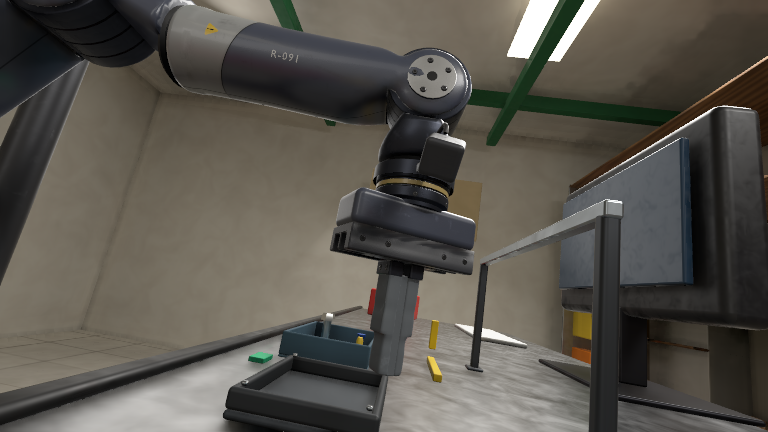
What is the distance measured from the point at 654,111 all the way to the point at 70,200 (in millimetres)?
6463

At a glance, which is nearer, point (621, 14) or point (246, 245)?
point (621, 14)

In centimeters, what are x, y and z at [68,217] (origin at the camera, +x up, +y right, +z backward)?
(-1.8, -368.0, -399.4)

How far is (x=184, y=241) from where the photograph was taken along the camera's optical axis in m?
4.533

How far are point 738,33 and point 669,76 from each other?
55.2cm

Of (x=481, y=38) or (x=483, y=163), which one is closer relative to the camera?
(x=481, y=38)

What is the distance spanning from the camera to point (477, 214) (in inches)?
153.99

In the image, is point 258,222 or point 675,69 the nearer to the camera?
point 675,69

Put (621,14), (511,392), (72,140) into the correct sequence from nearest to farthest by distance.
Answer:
(511,392) < (621,14) < (72,140)

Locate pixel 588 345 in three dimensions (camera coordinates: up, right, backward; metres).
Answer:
(-1.317, 2.080, -3.483)

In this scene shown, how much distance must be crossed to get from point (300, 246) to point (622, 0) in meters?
3.935

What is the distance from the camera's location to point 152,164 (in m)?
4.814

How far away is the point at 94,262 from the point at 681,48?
6663mm

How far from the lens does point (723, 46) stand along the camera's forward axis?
106.88 inches

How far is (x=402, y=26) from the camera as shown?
3058 millimetres

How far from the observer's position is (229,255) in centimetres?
445.5

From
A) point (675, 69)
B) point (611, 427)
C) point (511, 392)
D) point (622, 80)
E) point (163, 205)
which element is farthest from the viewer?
point (163, 205)

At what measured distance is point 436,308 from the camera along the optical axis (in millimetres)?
4158

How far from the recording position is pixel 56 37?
0.335 metres

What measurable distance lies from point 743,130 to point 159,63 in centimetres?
536.9

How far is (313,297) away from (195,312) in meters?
1.510

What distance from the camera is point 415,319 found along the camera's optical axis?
186.7cm

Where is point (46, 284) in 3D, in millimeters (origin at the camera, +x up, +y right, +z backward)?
(-772, -3804, -3859)
